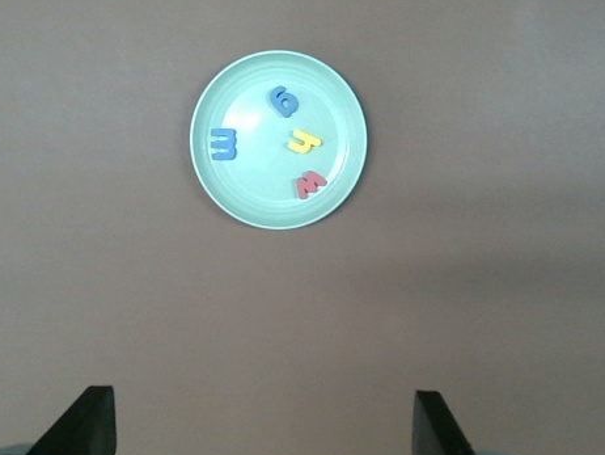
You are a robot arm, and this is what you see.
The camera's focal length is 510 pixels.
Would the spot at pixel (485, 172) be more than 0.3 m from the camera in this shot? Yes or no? yes
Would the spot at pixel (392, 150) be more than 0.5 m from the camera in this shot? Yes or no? yes
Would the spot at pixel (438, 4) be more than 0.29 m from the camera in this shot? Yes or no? yes
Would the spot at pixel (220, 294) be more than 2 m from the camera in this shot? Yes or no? no
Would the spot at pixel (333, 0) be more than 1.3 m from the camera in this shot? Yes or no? no
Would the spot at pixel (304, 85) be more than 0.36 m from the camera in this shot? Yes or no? yes
